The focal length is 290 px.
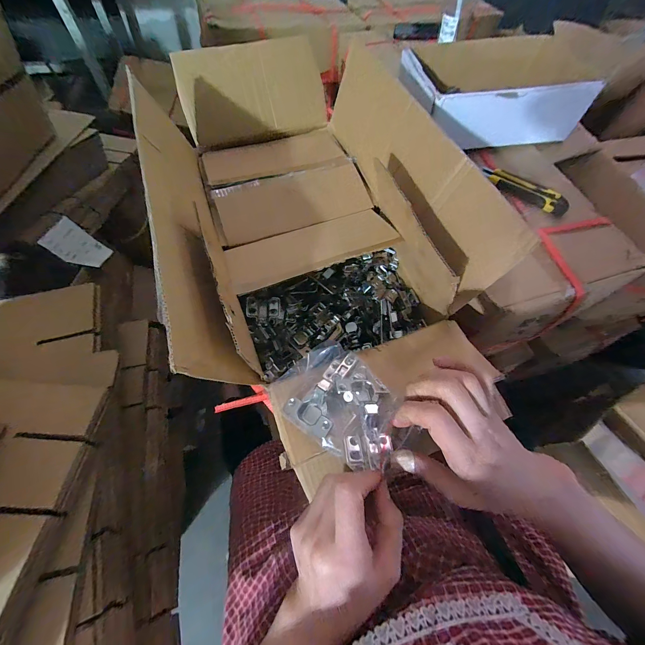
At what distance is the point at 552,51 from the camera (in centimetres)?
58.5

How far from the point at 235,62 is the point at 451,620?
0.825m

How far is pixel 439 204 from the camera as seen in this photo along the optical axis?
0.399 m

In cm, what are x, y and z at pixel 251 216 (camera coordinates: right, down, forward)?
(-12.4, -18.3, 50.1)

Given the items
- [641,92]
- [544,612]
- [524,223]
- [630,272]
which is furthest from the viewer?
[641,92]

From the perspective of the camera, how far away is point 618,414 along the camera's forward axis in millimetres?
680

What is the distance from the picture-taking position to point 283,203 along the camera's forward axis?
51.7cm

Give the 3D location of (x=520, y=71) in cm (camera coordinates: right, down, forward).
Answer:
(42.9, -54.4, 62.6)

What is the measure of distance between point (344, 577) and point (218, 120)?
68.8 cm

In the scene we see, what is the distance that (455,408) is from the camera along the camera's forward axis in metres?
0.233

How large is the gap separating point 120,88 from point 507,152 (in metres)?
2.090

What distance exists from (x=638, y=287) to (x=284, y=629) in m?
0.863

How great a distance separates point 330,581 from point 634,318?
895 mm

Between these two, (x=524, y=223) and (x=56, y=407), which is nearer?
(x=524, y=223)

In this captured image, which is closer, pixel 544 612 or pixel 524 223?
pixel 544 612

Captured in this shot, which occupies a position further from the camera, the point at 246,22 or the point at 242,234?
the point at 246,22

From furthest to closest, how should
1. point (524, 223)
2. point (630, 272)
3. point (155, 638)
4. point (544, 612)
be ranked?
point (630, 272)
point (155, 638)
point (524, 223)
point (544, 612)

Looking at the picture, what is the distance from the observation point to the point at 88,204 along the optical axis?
0.731 m

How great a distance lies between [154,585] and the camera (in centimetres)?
38.7

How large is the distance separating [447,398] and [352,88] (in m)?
0.579

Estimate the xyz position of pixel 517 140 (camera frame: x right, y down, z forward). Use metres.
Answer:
(0.386, -0.358, 0.571)

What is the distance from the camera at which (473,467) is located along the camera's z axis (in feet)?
0.730

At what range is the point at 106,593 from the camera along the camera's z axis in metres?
0.310
